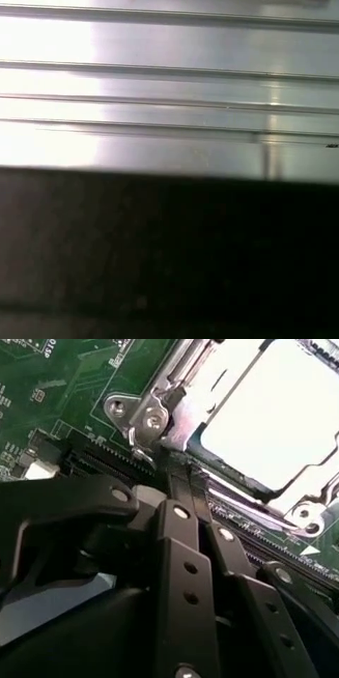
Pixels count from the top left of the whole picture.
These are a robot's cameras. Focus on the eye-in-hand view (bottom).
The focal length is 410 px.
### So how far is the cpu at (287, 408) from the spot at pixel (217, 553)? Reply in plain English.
Measured point to point, the cpu at (287, 408) and the spot at pixel (217, 553) are 5.9 centimetres apart.

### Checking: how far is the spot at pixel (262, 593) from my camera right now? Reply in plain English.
The distance from the camera to the spot at pixel (262, 593) is 9.7 centimetres.

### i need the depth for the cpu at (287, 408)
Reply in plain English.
The camera sees the cpu at (287, 408) at a depth of 13.8 centimetres.

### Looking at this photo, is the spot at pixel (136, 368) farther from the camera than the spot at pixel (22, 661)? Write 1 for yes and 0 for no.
1

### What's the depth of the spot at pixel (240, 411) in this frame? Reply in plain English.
Relative to the camera, the spot at pixel (240, 411) sits at a depth of 13.8 centimetres.

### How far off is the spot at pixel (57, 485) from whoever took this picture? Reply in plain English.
Relative to the camera, the spot at pixel (57, 485) sits at a depth of 10.0 centimetres.

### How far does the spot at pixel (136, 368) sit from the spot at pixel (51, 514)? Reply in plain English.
The segment joining the spot at pixel (51, 514) and the spot at pixel (136, 368) has a length of 7.0 centimetres.

